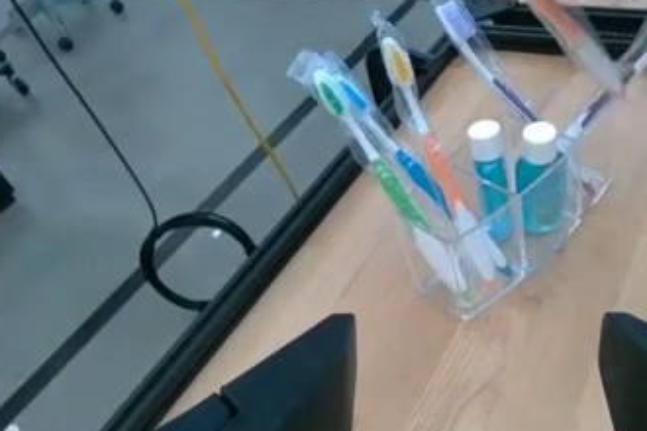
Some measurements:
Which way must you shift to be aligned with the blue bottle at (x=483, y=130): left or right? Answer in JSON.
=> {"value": "right"}
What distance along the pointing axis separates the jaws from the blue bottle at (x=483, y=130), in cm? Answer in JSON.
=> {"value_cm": 33.2}
